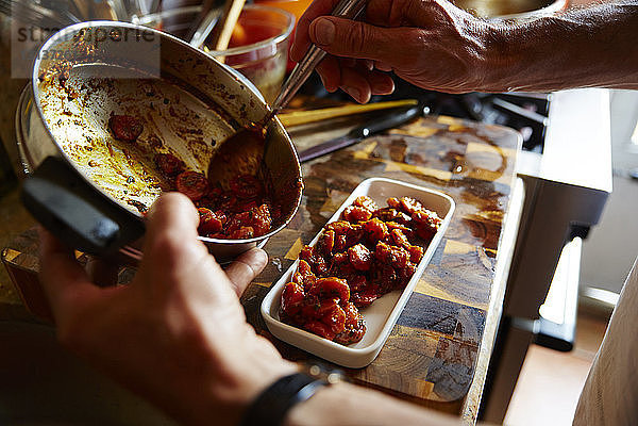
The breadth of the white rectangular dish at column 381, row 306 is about 4 in.
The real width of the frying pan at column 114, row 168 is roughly 9 in.
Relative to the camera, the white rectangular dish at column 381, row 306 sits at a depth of 23 in.
